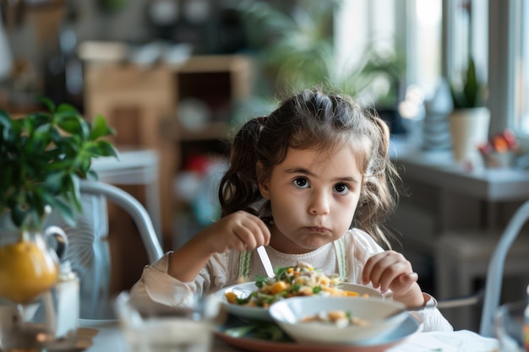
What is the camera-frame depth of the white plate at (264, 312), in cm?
101.0
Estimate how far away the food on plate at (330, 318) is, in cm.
82.8
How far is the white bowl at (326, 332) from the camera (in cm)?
85.1
